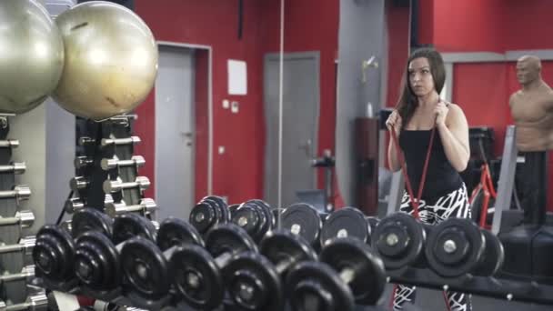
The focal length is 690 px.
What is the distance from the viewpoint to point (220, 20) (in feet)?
17.6

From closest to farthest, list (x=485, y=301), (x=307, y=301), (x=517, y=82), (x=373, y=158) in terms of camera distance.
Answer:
(x=307, y=301) < (x=485, y=301) < (x=373, y=158) < (x=517, y=82)

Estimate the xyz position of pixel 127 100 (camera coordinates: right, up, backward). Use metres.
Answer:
(-0.43, 0.16, -2.00)

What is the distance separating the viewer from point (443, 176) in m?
2.16

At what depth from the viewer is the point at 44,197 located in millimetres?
2514

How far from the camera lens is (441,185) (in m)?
2.15

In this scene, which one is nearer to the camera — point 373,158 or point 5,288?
point 5,288

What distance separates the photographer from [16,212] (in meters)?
2.34

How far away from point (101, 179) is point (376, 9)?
6.10ft

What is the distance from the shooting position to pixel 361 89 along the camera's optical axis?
3830mm

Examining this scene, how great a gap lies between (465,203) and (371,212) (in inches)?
72.0

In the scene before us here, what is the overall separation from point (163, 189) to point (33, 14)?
3340mm

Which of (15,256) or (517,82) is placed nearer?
(15,256)

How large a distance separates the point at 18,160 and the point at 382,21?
2114 millimetres

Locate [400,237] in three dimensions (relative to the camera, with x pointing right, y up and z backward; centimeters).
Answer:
(35, -23, -191)

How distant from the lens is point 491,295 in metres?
1.78

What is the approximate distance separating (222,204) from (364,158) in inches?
68.9

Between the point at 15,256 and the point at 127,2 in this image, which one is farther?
the point at 127,2

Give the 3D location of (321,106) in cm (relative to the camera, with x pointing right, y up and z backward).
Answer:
(36, 38, -542)

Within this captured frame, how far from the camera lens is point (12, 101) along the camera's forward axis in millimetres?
1781

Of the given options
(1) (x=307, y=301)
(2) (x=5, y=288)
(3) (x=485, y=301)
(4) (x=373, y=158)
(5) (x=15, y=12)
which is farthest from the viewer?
(4) (x=373, y=158)

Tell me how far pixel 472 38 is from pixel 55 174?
3363 millimetres

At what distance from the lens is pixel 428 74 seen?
2195 mm
